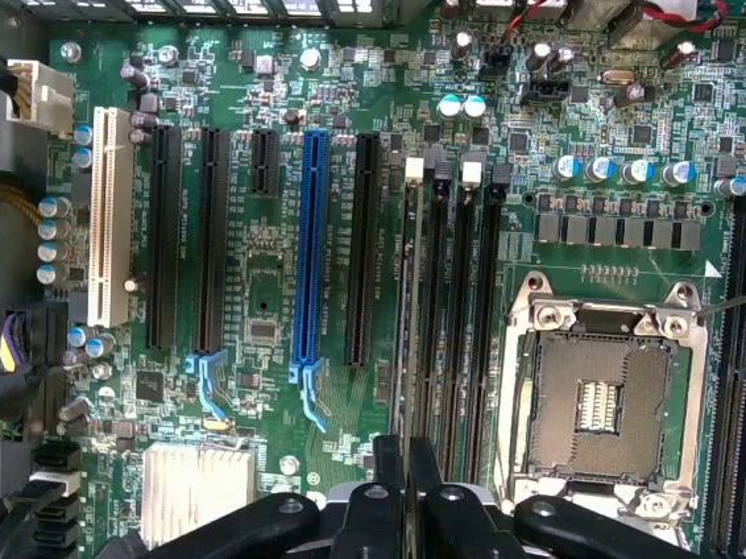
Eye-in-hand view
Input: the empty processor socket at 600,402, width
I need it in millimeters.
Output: 50 mm
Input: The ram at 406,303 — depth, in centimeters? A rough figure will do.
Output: 21 cm
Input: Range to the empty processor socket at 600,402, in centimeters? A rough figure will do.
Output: 20 cm
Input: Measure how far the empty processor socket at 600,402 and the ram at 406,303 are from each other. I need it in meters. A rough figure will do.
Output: 0.09 m
